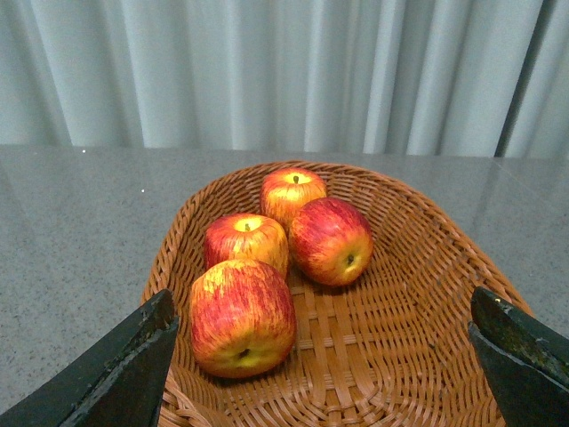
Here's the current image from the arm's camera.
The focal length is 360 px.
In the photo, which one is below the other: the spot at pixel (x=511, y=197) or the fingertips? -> the fingertips
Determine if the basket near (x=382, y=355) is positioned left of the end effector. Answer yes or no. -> no
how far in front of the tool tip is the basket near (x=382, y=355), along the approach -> approx. 91 mm
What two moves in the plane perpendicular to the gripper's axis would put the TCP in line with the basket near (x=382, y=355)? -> right: 61 mm, down: 140 mm
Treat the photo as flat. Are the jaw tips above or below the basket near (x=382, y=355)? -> above
